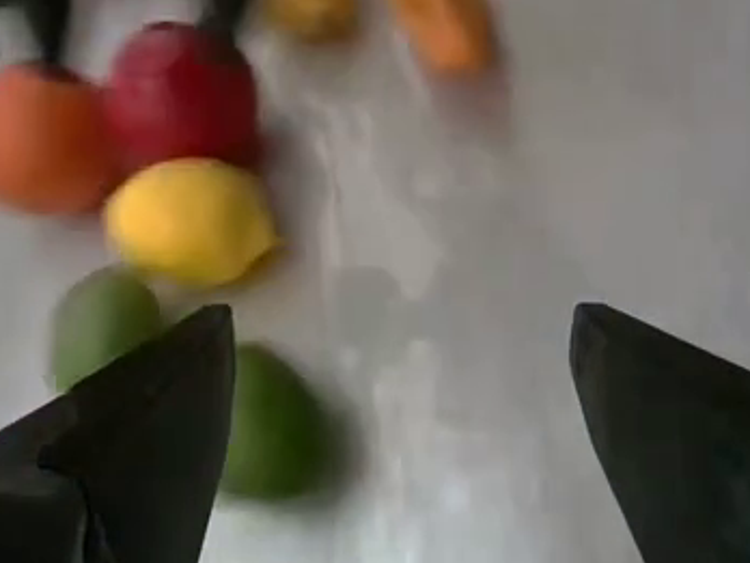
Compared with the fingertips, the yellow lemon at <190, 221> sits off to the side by 2.6 inches left.
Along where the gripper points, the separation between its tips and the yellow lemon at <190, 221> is 5.7 inches.
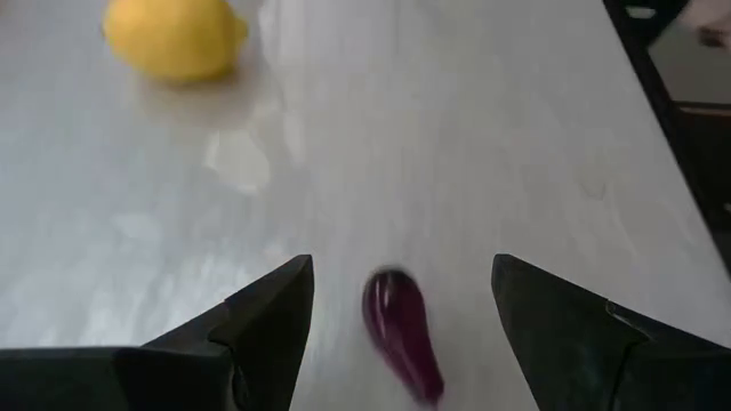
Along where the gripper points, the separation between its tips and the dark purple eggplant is 0.9 inches.
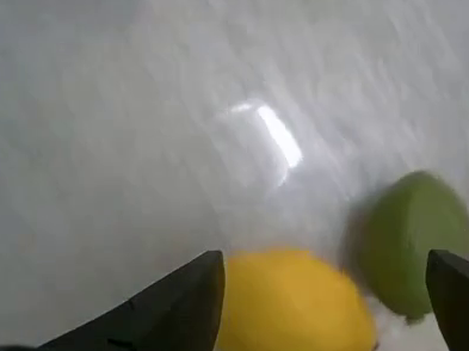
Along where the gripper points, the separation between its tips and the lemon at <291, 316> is 0.8 inches.
